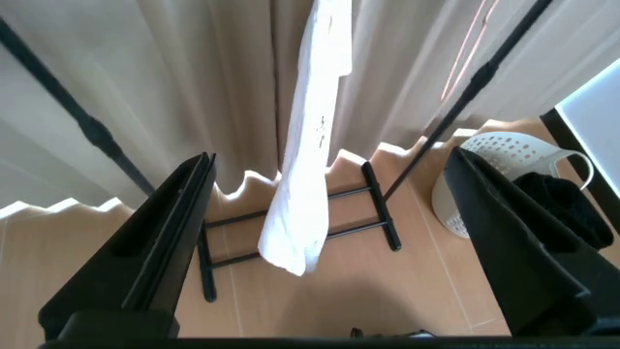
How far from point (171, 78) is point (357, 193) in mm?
909

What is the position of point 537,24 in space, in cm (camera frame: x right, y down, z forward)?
(60.4, -39.5, 81.7)

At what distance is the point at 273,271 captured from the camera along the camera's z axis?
1.235 metres

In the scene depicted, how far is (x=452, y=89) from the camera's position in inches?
40.77

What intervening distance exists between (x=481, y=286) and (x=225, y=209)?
1087 mm

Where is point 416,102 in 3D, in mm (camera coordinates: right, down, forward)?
(373, -250, 1073)

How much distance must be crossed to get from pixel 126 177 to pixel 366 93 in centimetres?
86.3

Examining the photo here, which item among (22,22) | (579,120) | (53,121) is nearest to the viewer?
(22,22)

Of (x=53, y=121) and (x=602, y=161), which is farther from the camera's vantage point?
(x=602, y=161)

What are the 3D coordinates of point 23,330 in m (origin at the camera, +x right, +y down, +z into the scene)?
(-0.999, 0.547, 1.108)

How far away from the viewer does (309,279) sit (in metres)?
1.228

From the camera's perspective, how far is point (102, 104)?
759 millimetres

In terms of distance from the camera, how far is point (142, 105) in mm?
793

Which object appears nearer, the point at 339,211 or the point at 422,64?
the point at 422,64

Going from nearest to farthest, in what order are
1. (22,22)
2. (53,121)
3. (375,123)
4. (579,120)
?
(22,22) < (53,121) < (375,123) < (579,120)

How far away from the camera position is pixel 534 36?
853mm

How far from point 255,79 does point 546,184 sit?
3.235 feet

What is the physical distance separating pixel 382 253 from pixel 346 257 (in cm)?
14.9

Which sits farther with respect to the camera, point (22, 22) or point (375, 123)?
point (375, 123)

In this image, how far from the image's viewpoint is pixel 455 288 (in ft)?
4.055

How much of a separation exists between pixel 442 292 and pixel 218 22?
1202 millimetres

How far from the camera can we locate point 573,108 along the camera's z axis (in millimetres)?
1483

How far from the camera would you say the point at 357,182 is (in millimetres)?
1418
